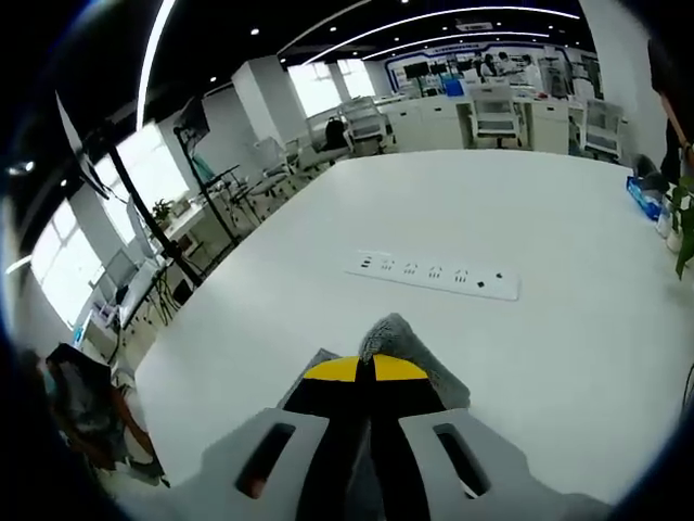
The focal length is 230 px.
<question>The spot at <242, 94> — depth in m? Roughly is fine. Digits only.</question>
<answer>3.1</answer>
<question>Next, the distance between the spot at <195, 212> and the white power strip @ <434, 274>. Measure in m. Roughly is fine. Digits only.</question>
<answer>2.1</answer>
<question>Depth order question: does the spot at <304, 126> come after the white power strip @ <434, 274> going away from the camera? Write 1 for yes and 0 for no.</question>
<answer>1</answer>
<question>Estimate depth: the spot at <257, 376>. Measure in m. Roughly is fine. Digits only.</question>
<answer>0.3</answer>
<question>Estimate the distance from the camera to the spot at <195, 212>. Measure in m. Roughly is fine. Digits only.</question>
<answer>1.6</answer>
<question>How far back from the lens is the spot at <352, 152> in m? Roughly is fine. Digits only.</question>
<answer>2.4</answer>
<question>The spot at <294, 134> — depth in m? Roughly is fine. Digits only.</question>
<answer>3.7</answer>
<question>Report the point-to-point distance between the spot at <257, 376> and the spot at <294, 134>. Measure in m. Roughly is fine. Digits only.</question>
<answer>4.3</answer>
